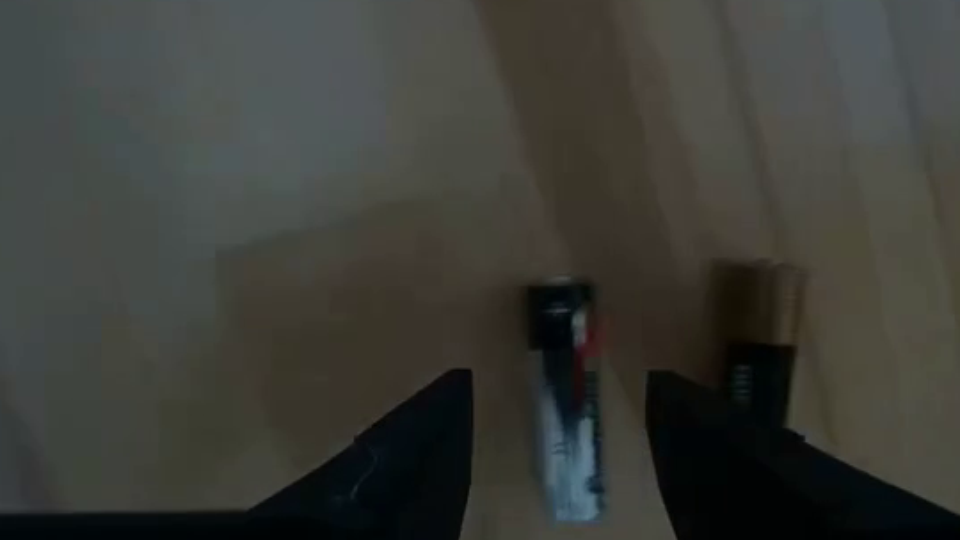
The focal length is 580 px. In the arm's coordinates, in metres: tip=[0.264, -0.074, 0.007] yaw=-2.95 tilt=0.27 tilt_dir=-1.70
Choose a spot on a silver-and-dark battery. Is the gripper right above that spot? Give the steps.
Silver-and-dark battery: at (566, 400)
Going straight down, the gripper lands at: (552, 380)
Error right in the picture ≈ 0.002 m
Error up in the picture ≈ -0.004 m
Picture right, in the arm's axes = (cos(yaw), sin(yaw)) = (cos(-2.95), sin(-2.95)) = (-0.982, -0.190)
Picture up, in the arm's axes = (-sin(yaw), cos(yaw)) = (0.190, -0.982)
Move = error right * picture right + error up * picture up = 0.002 * (-0.982, -0.190) + (-0.004) * (0.190, -0.982) = (-0.003, 0.004) m
New position = tip + move = (0.264, -0.074) + (-0.003, 0.004) = (0.261, -0.070) m
Distance to move = sqrt((-0.003)^2 + 0.004^2) = 0.005 m
Lined up (within 0.02 m)? 0.005 < 0.02, so yes
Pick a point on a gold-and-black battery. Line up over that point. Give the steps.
Gold-and-black battery: at (754, 357)
Going straight down, the gripper lands at: (552, 380)
Error right in the picture ≈ 0.044 m
Error up in the picture ≈ 0.004 m
Picture right, in the arm's axes = (cos(yaw), sin(yaw)) = (cos(-2.95), sin(-2.95)) = (-0.982, -0.190)
Picture up, in the arm's axes = (-sin(yaw), cos(yaw)) = (0.190, -0.982)
Move = error right * picture right + error up * picture up = 0.044 * (-0.982, -0.190) + 0.004 * (0.190, -0.982) = (-0.042, -0.012) m
New position = tip + move = (0.264, -0.074) + (-0.042, -0.012) = (0.222, -0.086) m
Distance to move = sqrt((-0.042)^2 + (-0.012)^2) = 0.044 m
Lined up already (within 0.02 m)? 0.044 >= 0.02, so no
